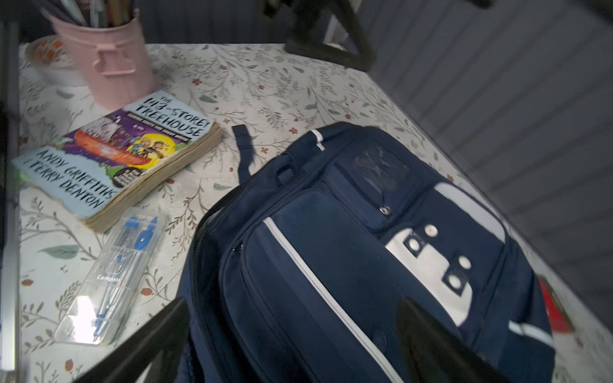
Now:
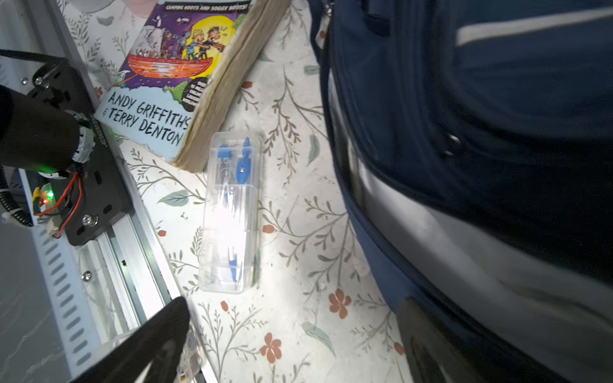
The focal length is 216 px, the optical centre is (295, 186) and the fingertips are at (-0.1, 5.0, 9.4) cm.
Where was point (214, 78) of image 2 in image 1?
[147, 173]
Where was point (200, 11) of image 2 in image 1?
[154, 128]
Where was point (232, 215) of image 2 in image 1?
[118, 274]
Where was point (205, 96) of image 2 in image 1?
[135, 182]
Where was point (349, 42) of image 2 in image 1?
[251, 189]
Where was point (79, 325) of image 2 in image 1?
out of view
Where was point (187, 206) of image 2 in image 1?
[72, 260]
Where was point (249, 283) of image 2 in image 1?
[109, 338]
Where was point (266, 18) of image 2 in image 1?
[198, 150]
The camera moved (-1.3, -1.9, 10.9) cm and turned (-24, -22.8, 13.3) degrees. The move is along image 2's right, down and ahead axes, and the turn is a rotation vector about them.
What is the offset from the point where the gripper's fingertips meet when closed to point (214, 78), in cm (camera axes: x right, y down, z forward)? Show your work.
Same point in image 1: (147, 173)
Lens distortion: small, but non-square pixels can throw off triangulation
Depth by eye ≈ 17.7 cm
Right of the camera ≈ -6.7 cm
Down from the camera ≈ -8.3 cm
From the fingertips = (right, down, depth) - fingertips = (-6.7, -8.3, 17.7) - (-0.1, 5.0, 9.4) = (-6.6, -13.3, 8.3) cm
Between the fingers? no
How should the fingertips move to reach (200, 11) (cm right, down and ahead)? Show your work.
Same point in image 1: (154, 128)
Lens distortion: small, but non-square pixels can throw off triangulation
Depth by eye ≈ 20.5 cm
Right of the camera ≈ -9.0 cm
Down from the camera ≈ -15.6 cm
From the fingertips = (right, down, depth) - fingertips = (-9.0, -15.6, 20.5) - (-0.1, 5.0, 9.4) = (-8.9, -20.6, 11.1) cm
Between the fingers? no
